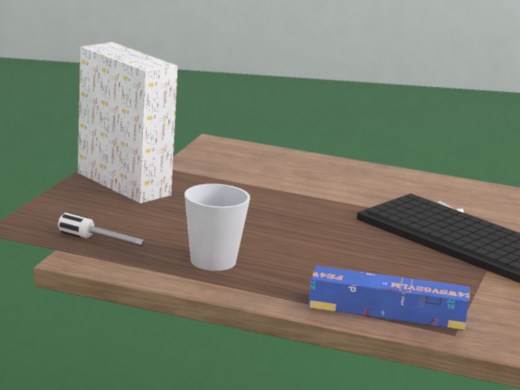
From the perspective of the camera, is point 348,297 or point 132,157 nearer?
point 348,297

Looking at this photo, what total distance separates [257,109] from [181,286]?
314.9 centimetres

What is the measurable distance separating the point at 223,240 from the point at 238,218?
0.04 meters

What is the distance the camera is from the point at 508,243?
1834 mm

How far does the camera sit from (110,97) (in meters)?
1.92

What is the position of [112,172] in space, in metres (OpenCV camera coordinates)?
(-0.221, -0.034, 1.957)

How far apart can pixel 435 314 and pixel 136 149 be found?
0.54 meters

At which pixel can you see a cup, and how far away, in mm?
[215, 224], 1683 mm

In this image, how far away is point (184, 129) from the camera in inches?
177.11

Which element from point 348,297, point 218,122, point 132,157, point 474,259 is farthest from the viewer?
point 218,122

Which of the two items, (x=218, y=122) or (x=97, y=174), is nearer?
(x=97, y=174)

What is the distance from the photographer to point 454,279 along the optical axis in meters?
1.74

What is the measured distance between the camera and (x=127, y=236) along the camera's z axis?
175.6 cm

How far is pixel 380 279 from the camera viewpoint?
1.63 meters

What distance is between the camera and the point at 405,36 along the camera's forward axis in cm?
517.0

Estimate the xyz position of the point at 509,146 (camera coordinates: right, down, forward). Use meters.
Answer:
(0.875, -0.170, 4.577)

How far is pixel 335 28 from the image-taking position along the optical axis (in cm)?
515.7

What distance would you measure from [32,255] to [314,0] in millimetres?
2099
